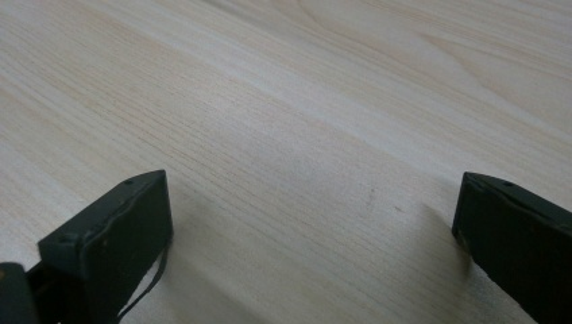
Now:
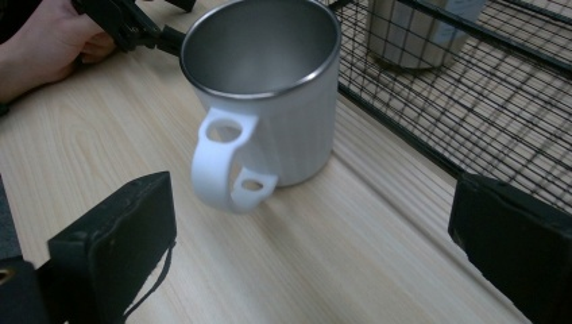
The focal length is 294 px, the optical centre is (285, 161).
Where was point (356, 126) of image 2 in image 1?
out of view
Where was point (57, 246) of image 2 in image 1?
on the gripper
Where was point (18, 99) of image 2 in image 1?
out of view
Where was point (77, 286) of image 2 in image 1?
on the gripper
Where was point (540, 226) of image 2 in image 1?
on the gripper
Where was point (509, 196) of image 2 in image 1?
on the gripper
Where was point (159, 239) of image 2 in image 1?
on the gripper
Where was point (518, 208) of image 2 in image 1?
on the gripper
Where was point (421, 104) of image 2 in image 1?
out of view
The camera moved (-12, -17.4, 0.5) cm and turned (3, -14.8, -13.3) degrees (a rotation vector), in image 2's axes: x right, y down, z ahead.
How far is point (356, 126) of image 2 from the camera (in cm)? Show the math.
Match in image 1: out of view, so can't triangulate
Estimated depth: about 24.3 cm
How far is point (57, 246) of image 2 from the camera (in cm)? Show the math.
Match in image 1: it moves with the camera, so can't triangulate
Estimated depth: about 5.3 cm
